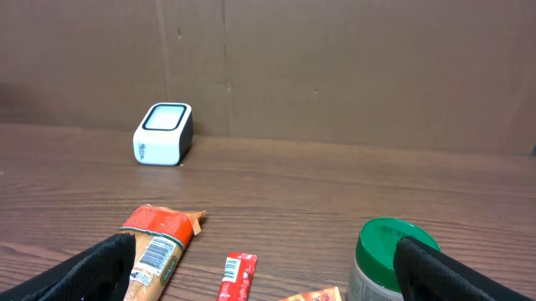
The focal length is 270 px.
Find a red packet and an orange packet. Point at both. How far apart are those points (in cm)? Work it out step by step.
Red packet: pixel (240, 262), depth ≈ 30.3 cm
Orange packet: pixel (162, 227), depth ≈ 32.0 cm
Gap in the image plane ≈ 10.0 cm
Depth gap = 32.0 − 30.3 = 1.7 cm
Straight-line distance = √(gap in the image plane² + depth gap²) = √(10.0² + 1.7²) = 10.1 cm
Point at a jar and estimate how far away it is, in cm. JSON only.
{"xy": [373, 285], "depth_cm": 22.3}
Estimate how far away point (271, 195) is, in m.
0.434
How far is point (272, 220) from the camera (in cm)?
38.0
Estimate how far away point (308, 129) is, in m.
0.610
